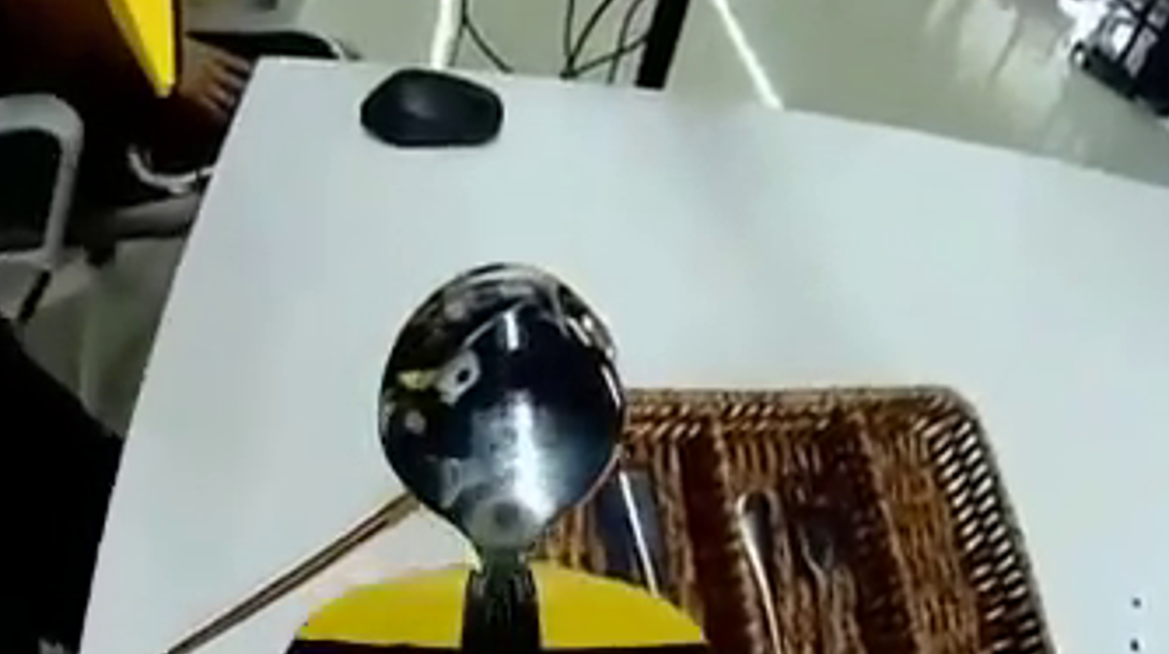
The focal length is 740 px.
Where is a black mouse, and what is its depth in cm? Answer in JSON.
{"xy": [432, 110], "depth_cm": 50.9}
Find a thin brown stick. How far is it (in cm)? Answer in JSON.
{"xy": [250, 606], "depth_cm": 28.3}
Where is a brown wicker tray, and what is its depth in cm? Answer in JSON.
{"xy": [1009, 648], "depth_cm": 26.5}
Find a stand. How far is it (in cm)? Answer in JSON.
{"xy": [673, 5], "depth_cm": 74.4}
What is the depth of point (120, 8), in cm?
16.8
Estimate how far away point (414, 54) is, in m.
2.03
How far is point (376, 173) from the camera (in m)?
0.49
